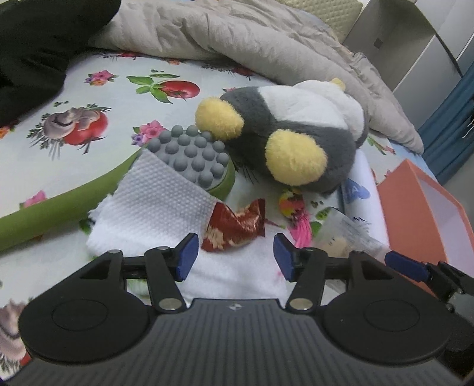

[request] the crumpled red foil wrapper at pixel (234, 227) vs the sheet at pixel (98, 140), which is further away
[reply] The sheet.
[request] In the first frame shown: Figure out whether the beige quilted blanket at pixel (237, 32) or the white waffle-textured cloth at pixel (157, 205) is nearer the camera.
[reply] The white waffle-textured cloth.
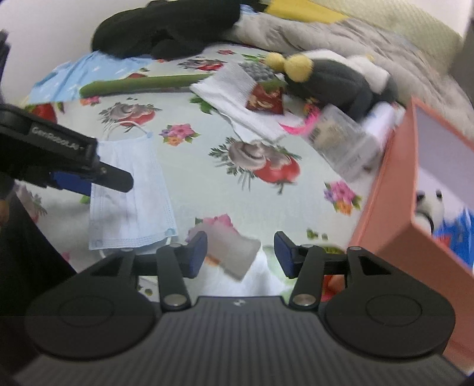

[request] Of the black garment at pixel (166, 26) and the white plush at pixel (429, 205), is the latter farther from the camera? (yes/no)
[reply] No.
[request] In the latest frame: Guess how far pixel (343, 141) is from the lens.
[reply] Approximately 308 mm.
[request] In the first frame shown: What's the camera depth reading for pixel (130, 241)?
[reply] Approximately 167 mm.
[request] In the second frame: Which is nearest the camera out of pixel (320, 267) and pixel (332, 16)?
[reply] Pixel (320, 267).
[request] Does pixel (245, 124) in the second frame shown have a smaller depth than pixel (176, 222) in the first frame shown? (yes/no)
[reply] No.
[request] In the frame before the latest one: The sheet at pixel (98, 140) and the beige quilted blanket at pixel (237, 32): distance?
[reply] Approximately 357 mm.
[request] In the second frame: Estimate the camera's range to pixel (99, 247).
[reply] Approximately 183 mm.
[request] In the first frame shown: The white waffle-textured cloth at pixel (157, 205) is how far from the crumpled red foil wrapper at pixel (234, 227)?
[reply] Approximately 71 mm.
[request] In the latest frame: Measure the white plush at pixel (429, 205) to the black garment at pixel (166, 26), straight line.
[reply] Approximately 717 mm.
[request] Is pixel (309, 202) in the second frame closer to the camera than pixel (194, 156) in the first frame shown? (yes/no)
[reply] No.
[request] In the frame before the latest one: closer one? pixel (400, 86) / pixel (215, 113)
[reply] Pixel (215, 113).
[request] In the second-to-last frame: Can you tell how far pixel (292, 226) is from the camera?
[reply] Approximately 263 mm.
